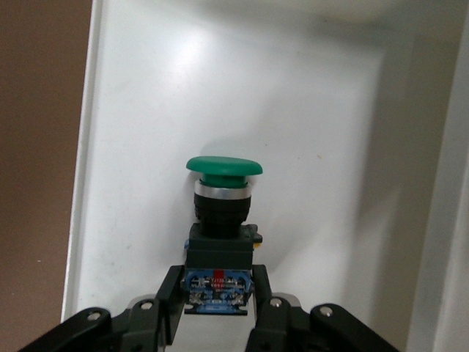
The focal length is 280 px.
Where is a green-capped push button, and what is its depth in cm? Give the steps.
Location: (222, 171)
Edges: (192, 170), (257, 174)
Apparent size = √((257 - 192)² + (174 - 170)²) = 65 px
Actual size ≈ 3.0 cm
Depth = focal length × actual size / apparent size = 280 × 3.0 / 65 = 12.9 cm
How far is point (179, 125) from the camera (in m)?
0.156
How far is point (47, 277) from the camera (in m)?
0.162
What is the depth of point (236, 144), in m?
0.160
